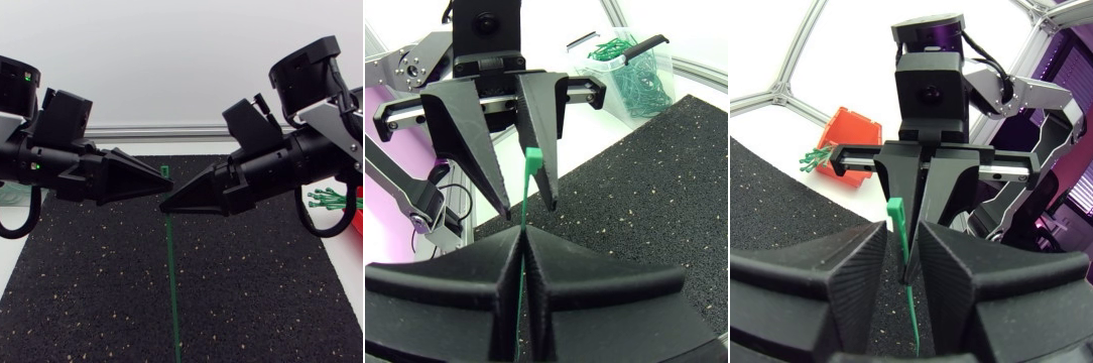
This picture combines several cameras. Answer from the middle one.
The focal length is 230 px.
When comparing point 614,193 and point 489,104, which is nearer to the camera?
point 489,104

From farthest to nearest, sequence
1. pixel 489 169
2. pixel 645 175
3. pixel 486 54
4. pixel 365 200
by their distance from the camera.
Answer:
pixel 365 200, pixel 645 175, pixel 486 54, pixel 489 169

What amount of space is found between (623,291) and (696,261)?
0.902ft

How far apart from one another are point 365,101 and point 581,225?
2547 millimetres

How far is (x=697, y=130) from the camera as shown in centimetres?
36.5

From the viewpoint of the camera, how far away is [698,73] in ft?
1.466

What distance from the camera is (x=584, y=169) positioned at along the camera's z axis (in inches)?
17.83

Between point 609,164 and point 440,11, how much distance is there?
65.4 cm

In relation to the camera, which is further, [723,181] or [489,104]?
[723,181]

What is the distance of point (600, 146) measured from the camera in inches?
19.31

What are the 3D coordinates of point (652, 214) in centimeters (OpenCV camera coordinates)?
(15.9, 5.1, 31.4)

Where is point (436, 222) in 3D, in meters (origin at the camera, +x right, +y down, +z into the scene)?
(-0.211, 0.081, 0.402)

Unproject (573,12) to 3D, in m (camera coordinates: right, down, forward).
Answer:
(0.106, -0.556, 0.608)

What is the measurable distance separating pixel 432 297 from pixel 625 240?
0.311 meters

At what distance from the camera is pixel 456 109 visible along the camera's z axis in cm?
10.7

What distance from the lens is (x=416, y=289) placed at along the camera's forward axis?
0.115 feet

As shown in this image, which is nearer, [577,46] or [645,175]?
[645,175]

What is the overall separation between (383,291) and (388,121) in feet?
0.410

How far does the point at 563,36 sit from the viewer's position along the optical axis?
0.653 m

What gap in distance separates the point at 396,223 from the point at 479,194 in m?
1.463

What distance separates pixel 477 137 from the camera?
4.00 inches

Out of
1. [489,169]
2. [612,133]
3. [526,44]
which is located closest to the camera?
[489,169]

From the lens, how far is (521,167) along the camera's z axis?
0.590 metres
